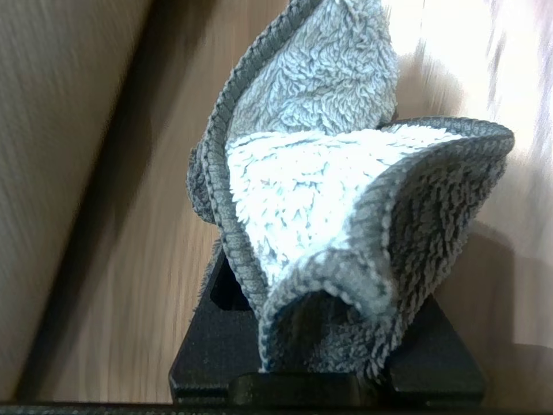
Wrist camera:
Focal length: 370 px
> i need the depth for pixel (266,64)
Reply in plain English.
116 millimetres, roughly.
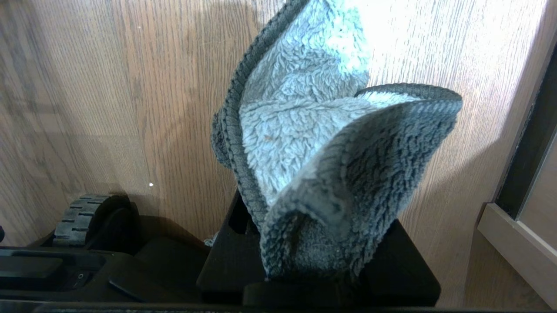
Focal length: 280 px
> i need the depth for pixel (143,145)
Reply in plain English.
511 millimetres, roughly.
